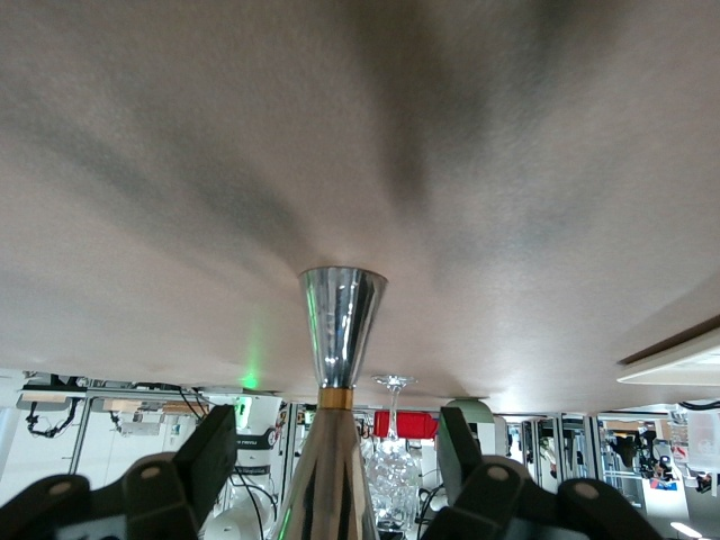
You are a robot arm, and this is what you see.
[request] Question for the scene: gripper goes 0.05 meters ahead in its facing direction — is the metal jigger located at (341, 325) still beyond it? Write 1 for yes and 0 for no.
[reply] 0
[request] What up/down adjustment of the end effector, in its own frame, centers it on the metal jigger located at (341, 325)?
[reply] up by 0.039 meters
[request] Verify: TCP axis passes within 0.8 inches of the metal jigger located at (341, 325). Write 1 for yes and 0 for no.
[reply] 0
